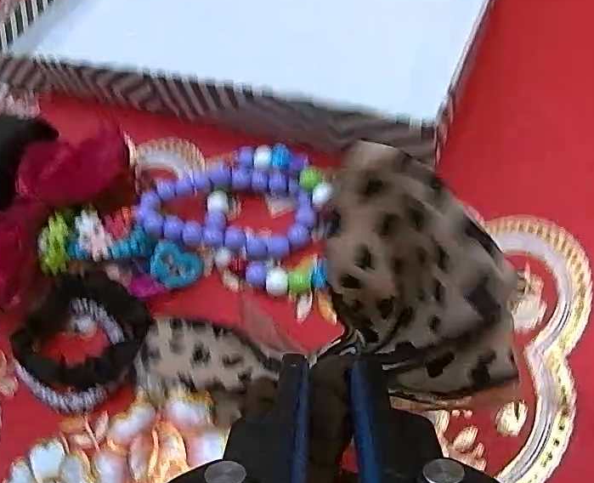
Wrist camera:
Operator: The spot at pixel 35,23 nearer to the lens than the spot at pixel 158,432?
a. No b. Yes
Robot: a
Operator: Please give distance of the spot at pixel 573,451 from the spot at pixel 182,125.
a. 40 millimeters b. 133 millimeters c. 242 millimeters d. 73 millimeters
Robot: c
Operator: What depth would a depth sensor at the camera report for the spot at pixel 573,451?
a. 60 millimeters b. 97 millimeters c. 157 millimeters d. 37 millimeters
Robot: c
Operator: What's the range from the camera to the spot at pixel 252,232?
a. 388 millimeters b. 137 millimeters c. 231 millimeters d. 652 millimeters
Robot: c
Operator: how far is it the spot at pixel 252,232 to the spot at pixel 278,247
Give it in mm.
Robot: 21 millimeters.
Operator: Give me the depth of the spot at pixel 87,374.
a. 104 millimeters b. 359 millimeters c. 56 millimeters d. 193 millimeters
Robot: d
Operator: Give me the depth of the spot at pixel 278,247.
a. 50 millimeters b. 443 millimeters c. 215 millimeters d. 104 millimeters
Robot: c
